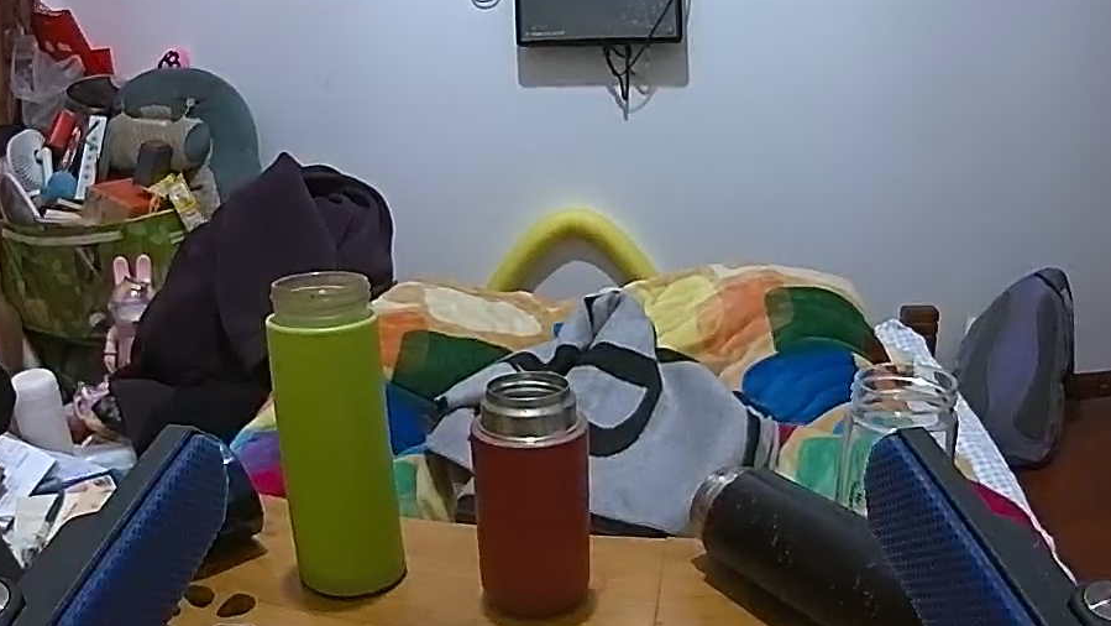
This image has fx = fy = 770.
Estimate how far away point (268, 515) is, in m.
0.484
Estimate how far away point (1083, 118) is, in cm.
163.9
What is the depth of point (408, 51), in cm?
194.8
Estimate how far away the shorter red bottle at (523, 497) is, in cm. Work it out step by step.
True size ≈ 5.8 cm
Edges: (476, 501), (589, 493)
Size in the image = √((589 − 476)² + (501 − 493)²) = 113 px
Distance from the camera = focal length × true size / size in the image = 770 × 5.8 / 113 = 39.5 cm
